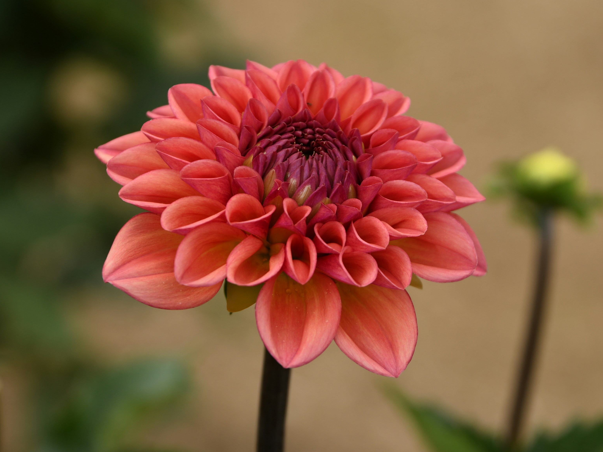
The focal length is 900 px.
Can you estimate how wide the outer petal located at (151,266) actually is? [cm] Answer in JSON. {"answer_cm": 2.5}
